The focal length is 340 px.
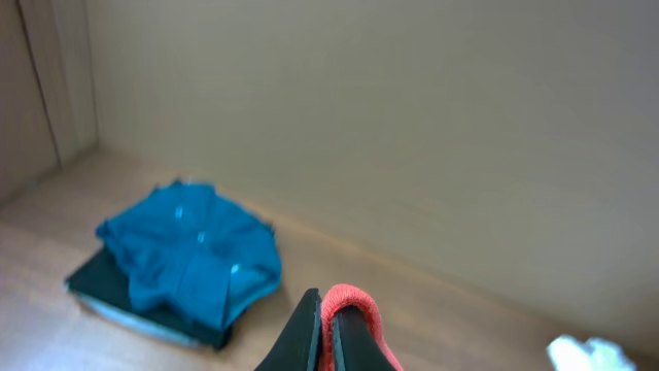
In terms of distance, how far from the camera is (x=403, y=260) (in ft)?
2.739

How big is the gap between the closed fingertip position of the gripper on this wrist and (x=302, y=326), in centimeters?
2.6

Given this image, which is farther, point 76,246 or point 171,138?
point 171,138

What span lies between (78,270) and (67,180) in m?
0.286

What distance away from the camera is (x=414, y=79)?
0.572 meters

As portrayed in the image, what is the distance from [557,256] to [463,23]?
1.820ft

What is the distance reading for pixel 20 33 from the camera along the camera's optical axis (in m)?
0.539

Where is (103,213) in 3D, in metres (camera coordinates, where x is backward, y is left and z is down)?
(-0.656, 0.449, 0.055)

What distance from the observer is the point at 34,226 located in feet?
1.943

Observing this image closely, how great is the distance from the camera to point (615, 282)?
2.452 ft

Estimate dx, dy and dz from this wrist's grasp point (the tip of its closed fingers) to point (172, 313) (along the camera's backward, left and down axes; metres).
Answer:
(-0.401, 0.235, 0.157)

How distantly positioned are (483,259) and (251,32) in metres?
0.695

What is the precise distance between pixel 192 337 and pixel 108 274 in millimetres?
161

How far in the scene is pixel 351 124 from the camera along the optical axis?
646mm

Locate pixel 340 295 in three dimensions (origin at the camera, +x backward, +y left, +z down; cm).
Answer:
(-8.6, -0.3, 2.8)

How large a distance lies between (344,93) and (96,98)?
554 mm

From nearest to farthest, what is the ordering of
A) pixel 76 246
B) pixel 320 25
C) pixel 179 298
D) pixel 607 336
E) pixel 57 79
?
pixel 179 298, pixel 320 25, pixel 76 246, pixel 57 79, pixel 607 336

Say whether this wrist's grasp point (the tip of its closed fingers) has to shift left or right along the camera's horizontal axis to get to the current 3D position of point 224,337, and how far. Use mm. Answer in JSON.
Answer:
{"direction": "left", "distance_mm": 162}

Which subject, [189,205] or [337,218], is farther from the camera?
[337,218]

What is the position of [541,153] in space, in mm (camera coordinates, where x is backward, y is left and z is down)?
(-603, -384, -60)

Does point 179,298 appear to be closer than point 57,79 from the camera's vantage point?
Yes

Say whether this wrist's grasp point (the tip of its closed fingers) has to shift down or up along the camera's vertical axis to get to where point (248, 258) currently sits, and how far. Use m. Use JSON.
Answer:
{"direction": "down", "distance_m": 0.086}

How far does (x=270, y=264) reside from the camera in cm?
55.4

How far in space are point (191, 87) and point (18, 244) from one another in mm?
403

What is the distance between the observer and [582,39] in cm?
48.6

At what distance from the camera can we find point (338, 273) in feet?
2.414

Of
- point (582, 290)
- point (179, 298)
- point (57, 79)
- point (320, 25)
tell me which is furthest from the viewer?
point (582, 290)
